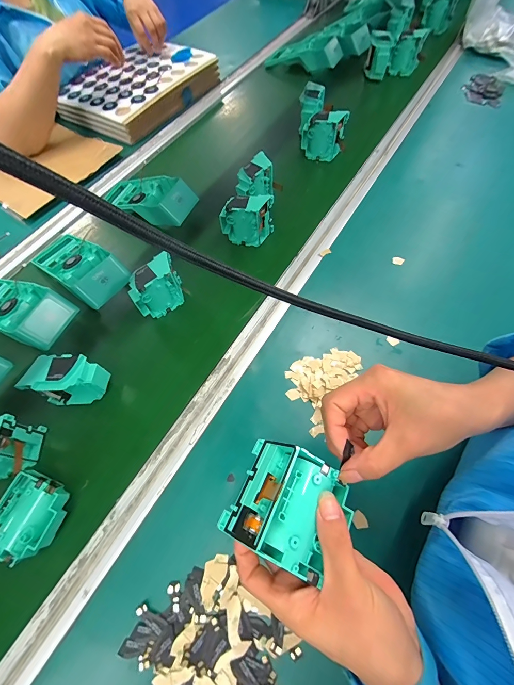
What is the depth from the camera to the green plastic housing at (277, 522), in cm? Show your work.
Opposite edges: (247, 476), (351, 525)
Real span across the view ≈ 8.3 cm
Apparent span = √((351 − 247)² + (525 − 476)²) = 115 px
Focal length ≈ 310 px
Distance from the camera = focal length × real span / apparent span = 310 × 8.3 / 115 = 22.4 cm
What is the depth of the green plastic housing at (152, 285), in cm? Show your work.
Opposite edges: (133, 303), (177, 273)
Real span across the view ≈ 7.7 cm
Apparent span = √((177 − 133)² + (303 − 273)²) = 53 px
Distance from the camera = focal length × real span / apparent span = 310 × 7.7 / 53 = 45.0 cm
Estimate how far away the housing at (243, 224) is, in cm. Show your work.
Opposite edges: (219, 221), (272, 221)
Real span across the view ≈ 8.6 cm
Apparent span = 272 − 219 = 53 px
Distance from the camera = focal length × real span / apparent span = 310 × 8.6 / 53 = 50.3 cm
